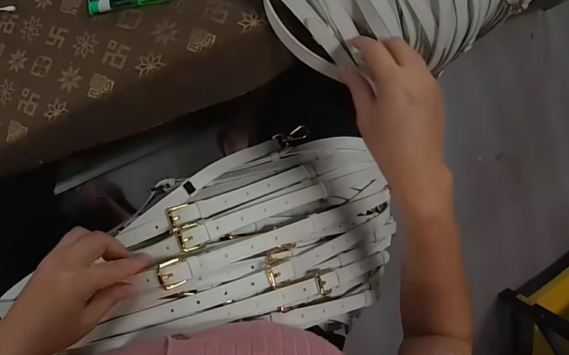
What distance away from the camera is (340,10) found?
297 millimetres

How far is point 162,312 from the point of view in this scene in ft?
0.960

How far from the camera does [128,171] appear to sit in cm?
95.8

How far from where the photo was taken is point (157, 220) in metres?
0.340

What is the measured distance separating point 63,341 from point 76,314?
28 mm

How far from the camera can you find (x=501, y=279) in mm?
1126

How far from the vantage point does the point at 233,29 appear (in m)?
0.292

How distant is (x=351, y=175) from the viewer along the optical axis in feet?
1.390

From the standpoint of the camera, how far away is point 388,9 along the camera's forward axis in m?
0.292

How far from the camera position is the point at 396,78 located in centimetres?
25.3

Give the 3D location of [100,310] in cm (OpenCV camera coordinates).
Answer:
(-14.2, 10.9, 25.7)

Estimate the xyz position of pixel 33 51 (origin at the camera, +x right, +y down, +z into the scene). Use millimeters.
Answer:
(-226, -121, 273)

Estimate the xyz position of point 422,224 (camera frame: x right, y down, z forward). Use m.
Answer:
(0.110, 0.035, 0.279)
